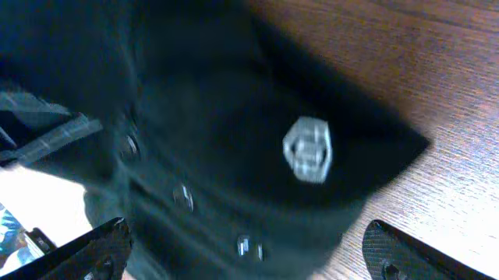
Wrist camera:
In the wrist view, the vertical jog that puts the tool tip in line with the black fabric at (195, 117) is 2.0 centimeters up.
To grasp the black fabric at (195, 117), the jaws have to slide left.
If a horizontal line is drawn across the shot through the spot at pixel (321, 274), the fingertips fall above it.
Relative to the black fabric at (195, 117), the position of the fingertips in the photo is lower.
